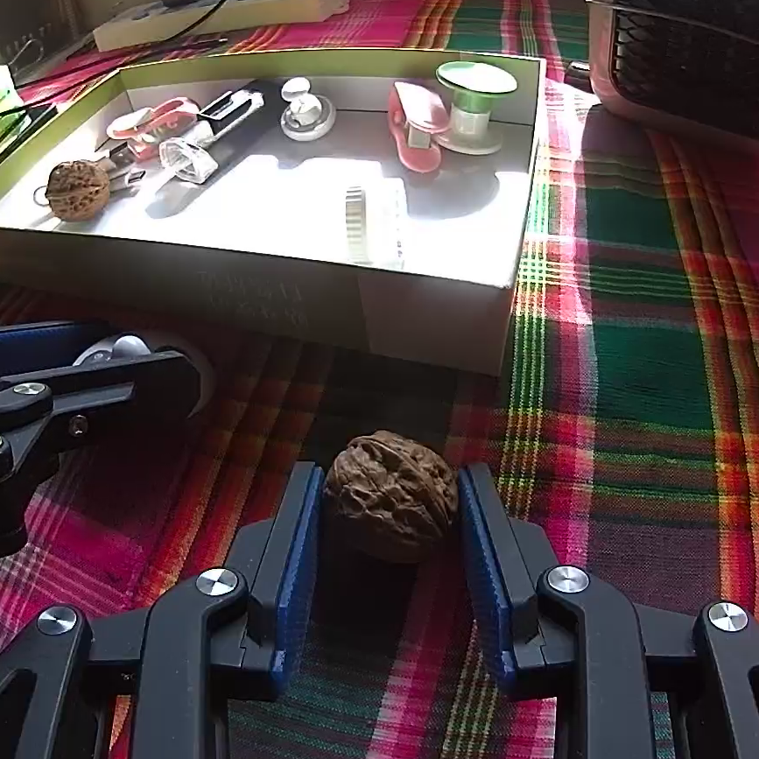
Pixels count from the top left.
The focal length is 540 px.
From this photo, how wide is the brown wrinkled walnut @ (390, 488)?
2.8 cm

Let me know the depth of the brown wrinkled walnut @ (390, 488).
10.6 cm

